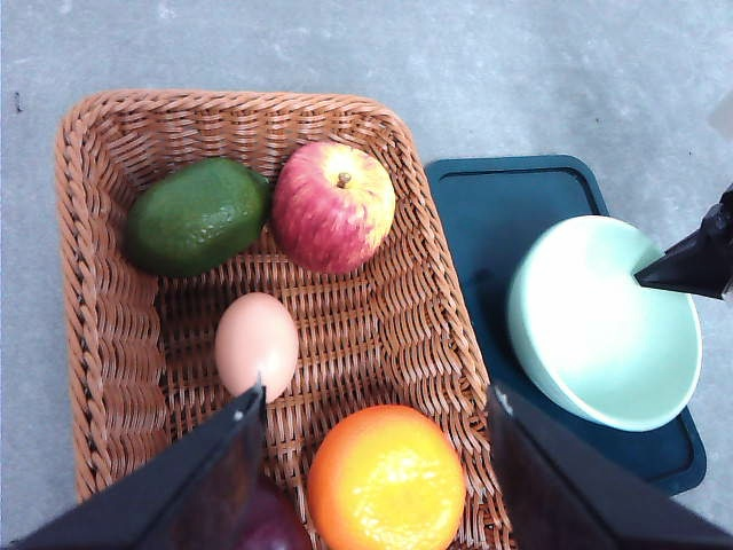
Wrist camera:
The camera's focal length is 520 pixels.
Taking depth into account, the surface at (535, 253) and the surface at (679, 493) are 8 inches apart.
Depth-wise, the surface at (572, 95) exceeds the surface at (588, 243) by 5 inches.
The surface at (521, 347) sits 13 inches from the camera.
In camera coordinates, the surface at (679, 493) has a depth of 15 inches.
The image puts the surface at (465, 269) at a depth of 15 inches.
Looking through the camera, the surface at (599, 344) is about 15 inches away.
